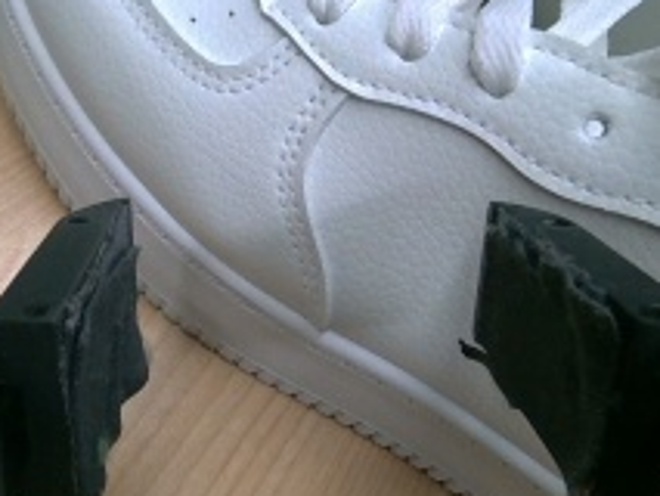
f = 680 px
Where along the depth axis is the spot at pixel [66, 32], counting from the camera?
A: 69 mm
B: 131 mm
B

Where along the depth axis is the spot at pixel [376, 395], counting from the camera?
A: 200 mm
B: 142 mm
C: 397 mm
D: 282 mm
B

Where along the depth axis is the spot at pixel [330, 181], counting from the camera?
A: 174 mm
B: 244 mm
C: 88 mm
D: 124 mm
D

